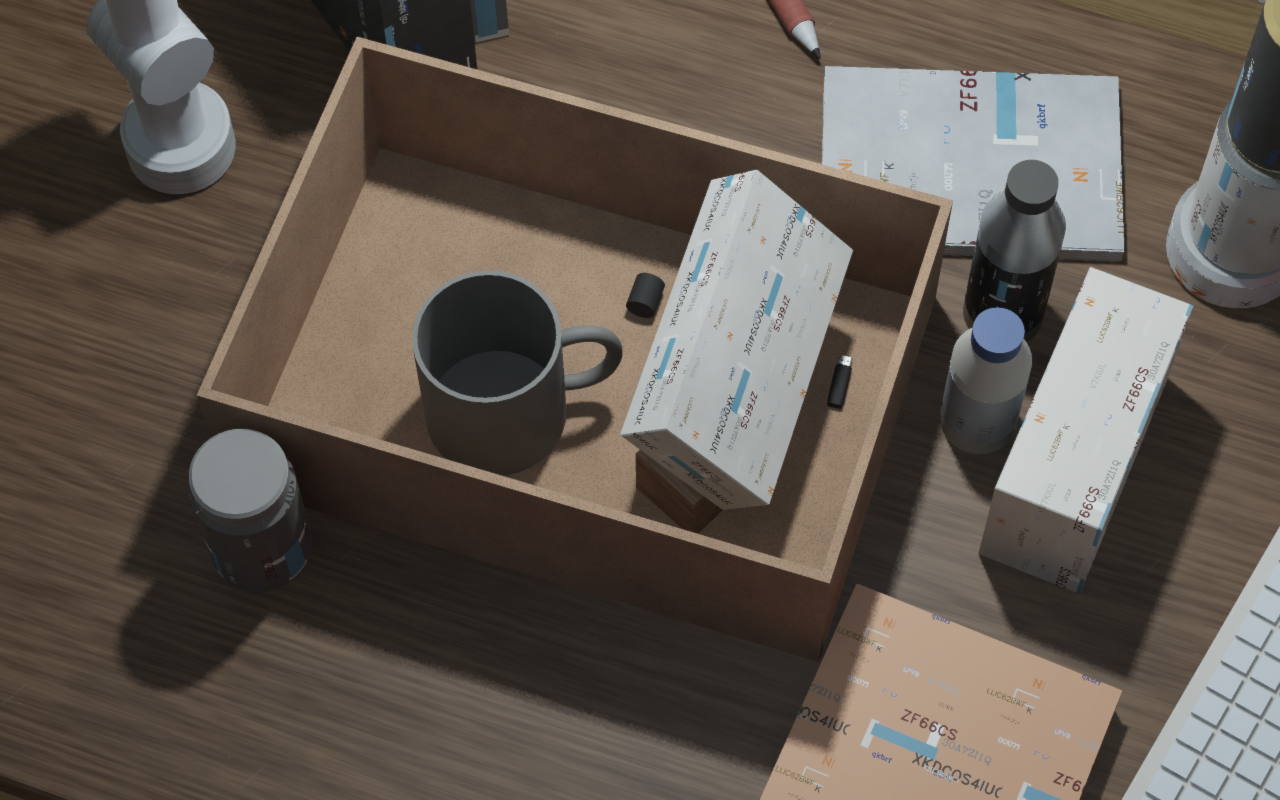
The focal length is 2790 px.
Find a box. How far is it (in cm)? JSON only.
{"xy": [738, 342], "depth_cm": 162.5}
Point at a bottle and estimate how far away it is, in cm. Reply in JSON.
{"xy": [1017, 247], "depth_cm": 165.0}
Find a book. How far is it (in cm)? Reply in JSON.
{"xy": [982, 141], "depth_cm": 180.7}
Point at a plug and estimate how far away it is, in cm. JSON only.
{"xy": [840, 382], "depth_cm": 173.5}
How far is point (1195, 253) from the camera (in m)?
1.74
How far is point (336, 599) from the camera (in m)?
1.68
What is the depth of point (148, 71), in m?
1.68
